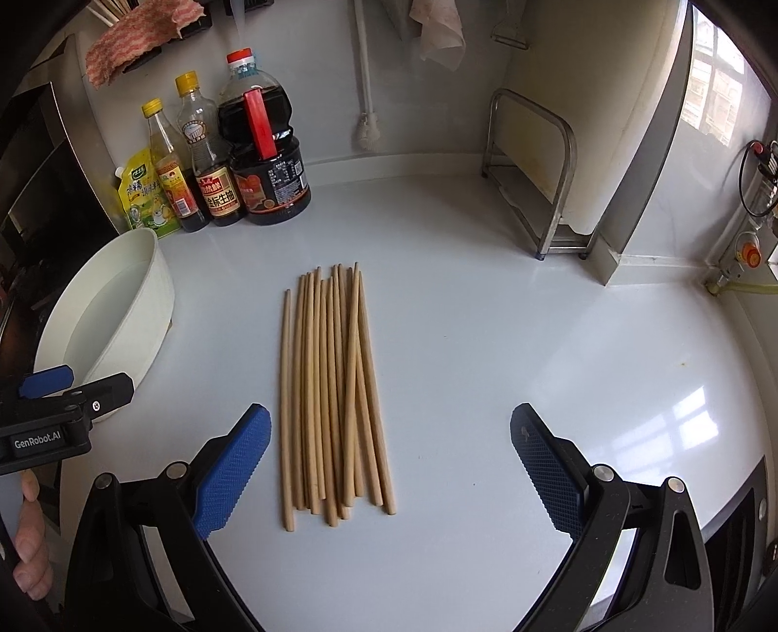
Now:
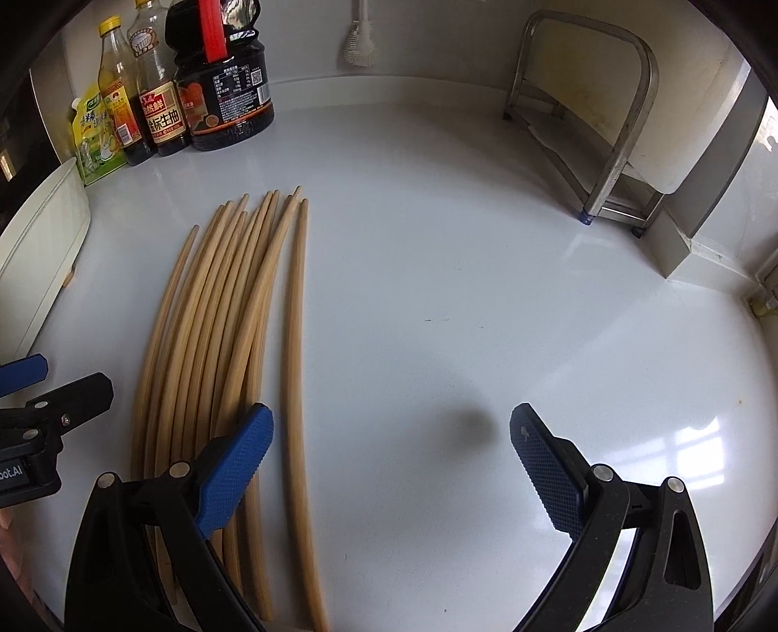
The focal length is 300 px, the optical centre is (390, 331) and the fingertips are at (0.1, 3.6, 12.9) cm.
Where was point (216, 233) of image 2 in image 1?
[309, 297]
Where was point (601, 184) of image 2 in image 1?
[546, 233]
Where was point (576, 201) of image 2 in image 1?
[533, 244]
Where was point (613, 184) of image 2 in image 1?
[554, 231]
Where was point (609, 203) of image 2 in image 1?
[555, 242]
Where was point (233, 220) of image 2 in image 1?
[317, 287]
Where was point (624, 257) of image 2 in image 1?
[573, 277]
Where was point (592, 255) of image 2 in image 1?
[549, 281]
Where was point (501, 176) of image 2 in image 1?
[480, 233]
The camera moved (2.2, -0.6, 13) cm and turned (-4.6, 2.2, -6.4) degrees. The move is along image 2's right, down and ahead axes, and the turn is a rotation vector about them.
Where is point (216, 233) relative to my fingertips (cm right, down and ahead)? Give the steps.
In image 1: (309, 297)
Lens distortion: too large to triangulate
Estimated depth: about 15.9 cm
Right of the camera: about -11.0 cm
Down from the camera: about -6.2 cm
Offset = (right, down, depth) - fingertips = (-11.0, -6.2, 15.9) - (0.1, 3.6, 12.9) = (-11.1, -9.8, 3.0) cm
Would closing now pinch that exact spot? no
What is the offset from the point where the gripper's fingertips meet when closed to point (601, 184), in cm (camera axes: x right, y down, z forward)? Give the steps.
In image 1: (546, 233)
Lens distortion: too large to triangulate
Estimated depth: about 15.9 cm
Right of the camera: about 15.4 cm
Down from the camera: about -10.7 cm
Offset = (right, down, depth) - fingertips = (15.4, -10.7, 15.9) - (0.1, 3.6, 12.9) = (15.3, -14.3, 3.0) cm
Would closing now pinch that exact spot? no
